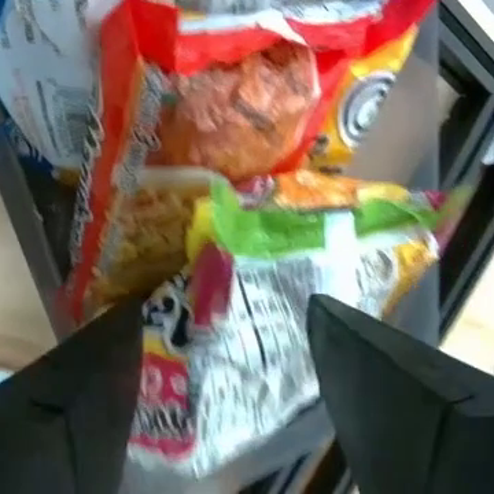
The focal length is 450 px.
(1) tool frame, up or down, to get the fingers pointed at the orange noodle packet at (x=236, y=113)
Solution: up
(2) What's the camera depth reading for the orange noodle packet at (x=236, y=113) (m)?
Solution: 0.11
